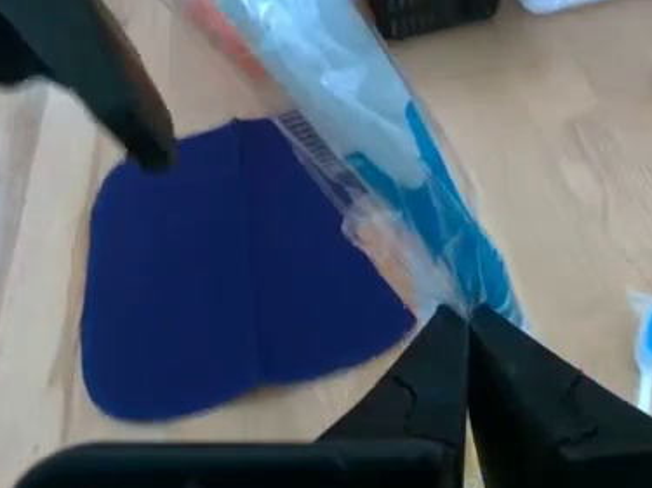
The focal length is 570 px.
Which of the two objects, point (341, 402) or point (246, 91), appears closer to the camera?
point (341, 402)

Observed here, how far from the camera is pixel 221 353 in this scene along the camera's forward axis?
0.292 meters

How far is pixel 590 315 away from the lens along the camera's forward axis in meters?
0.258

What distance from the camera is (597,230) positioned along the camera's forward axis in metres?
0.282

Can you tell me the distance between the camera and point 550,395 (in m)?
0.065

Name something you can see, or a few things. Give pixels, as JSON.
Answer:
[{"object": "clear wrapper", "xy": [430, 290]}]

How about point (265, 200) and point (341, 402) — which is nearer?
point (341, 402)

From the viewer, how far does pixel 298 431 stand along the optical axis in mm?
262

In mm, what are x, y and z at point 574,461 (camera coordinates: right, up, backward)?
(24, -21, -51)

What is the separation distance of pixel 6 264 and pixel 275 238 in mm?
164

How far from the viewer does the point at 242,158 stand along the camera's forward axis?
1.200ft

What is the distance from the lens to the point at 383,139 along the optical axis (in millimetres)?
106

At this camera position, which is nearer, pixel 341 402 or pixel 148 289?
pixel 341 402

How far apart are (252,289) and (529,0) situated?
27.7 centimetres

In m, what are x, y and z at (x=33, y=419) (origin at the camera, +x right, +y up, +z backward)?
(-0.141, -0.086, -0.297)

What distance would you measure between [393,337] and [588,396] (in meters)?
0.213

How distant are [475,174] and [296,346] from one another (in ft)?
0.464

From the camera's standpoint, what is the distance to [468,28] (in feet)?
1.300
